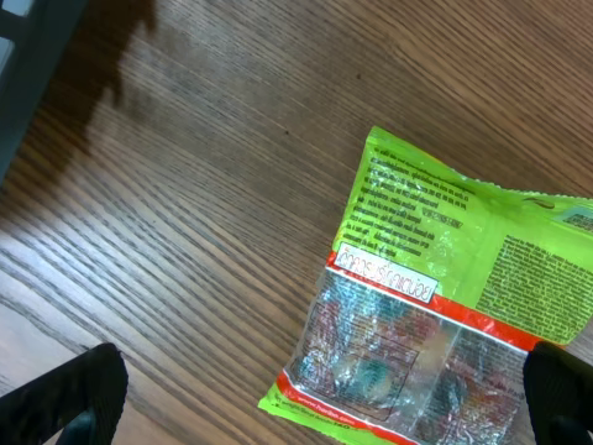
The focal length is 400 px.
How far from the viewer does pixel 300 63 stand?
0.660 ft

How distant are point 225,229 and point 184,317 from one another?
0.057 metres

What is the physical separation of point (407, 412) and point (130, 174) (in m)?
0.189

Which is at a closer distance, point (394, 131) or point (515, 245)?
point (515, 245)

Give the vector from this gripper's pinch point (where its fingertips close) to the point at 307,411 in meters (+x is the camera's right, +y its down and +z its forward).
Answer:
(-0.001, 0.070, 0.127)

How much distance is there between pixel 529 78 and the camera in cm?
18.9

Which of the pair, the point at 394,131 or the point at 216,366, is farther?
the point at 216,366

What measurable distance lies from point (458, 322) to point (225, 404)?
0.470ft

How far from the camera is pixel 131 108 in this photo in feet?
0.707

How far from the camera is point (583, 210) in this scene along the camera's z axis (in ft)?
0.555

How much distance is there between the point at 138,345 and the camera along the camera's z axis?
23.9 cm

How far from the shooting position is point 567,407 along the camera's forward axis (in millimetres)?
74

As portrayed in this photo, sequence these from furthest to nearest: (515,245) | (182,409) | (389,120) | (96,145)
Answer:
(182,409) → (96,145) → (389,120) → (515,245)

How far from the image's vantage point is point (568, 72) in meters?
0.186

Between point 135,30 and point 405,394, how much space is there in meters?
0.227

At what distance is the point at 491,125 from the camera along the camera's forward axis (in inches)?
7.66

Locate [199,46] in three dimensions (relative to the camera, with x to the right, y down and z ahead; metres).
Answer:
(-0.049, -0.089, 0.206)

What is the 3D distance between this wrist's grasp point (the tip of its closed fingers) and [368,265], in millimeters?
103

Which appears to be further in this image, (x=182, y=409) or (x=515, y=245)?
(x=182, y=409)

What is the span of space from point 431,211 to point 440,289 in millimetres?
37

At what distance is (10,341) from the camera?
0.248 meters

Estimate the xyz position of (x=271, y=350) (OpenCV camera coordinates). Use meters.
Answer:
(-0.014, 0.073, 0.229)

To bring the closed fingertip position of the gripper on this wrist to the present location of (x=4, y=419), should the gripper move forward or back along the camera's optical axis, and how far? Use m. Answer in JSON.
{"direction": "back", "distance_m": 0.028}

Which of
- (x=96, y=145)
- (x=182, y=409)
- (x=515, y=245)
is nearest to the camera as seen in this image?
(x=515, y=245)

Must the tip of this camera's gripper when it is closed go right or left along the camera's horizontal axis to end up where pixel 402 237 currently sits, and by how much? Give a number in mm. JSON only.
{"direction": "right", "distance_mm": 44}

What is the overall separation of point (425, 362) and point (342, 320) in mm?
45

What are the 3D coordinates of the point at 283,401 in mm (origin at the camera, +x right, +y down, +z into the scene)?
(-7, 100, 225)
